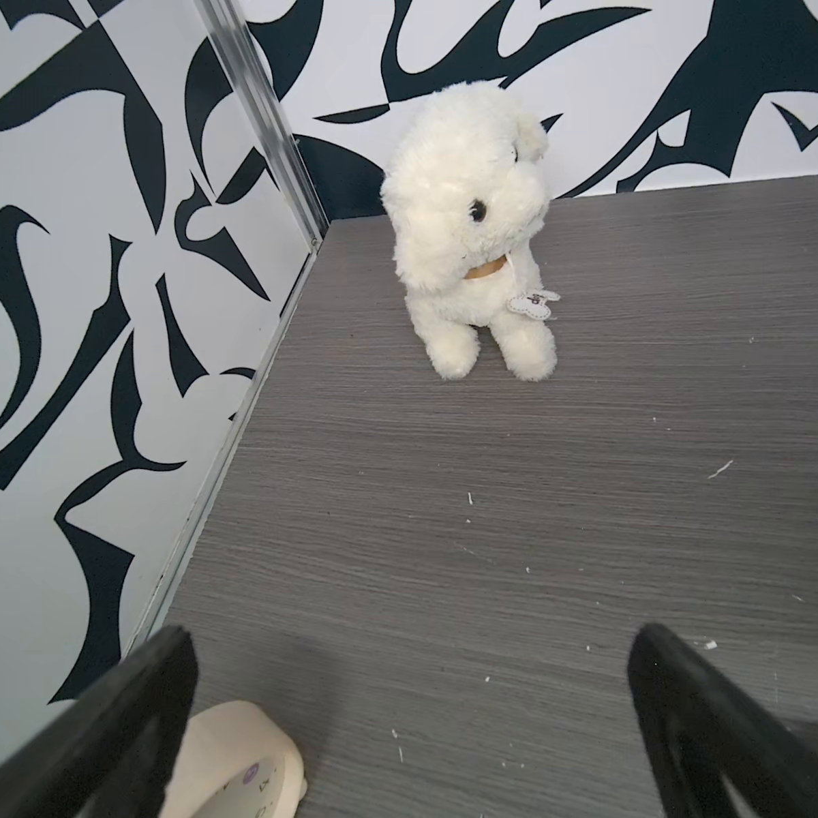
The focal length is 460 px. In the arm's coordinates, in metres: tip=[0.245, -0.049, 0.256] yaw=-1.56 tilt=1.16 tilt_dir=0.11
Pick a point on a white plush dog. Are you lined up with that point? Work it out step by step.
White plush dog: pixel (465, 197)
Where the gripper would land if it went straight down: (491, 740)
Error right in the picture ≈ 0.028 m (measured parallel to the ground, though from here the point appears left of the landing spot)
Error up in the picture ≈ 0.258 m
Picture right, in the arm's axes = (cos(yaw), sin(yaw)) = (cos(-1.56), sin(-1.56)) = (0.011, -1.000)
Picture up, in the arm's axes = (-sin(yaw), cos(yaw)) = (1.000, 0.011)
Move = error right × picture right + error up × picture up = 0.028 × (0.011, -1.000) + 0.258 × (1.000, 0.011) = (0.258, -0.025) m
New position = tip + move = (0.245, -0.049) + (0.258, -0.025) = (0.503, -0.074) m
Distance to move = √(0.258² + (-0.025)²) = 0.259 m
Lined up (within 0.02 m)? 0.259 ≥ 0.02, so no
